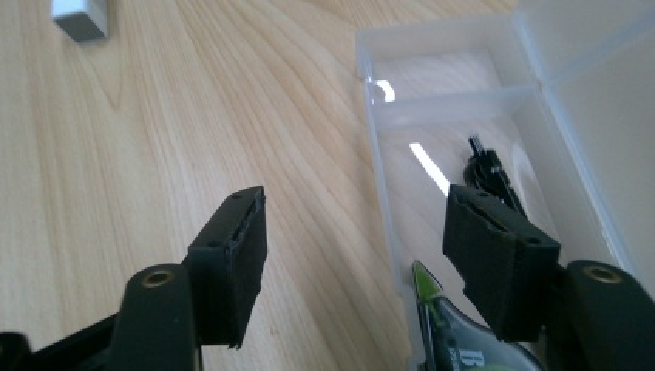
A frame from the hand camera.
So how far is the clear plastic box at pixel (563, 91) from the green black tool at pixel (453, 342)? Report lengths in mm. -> 129 millimeters
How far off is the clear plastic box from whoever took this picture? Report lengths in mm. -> 157 millimeters
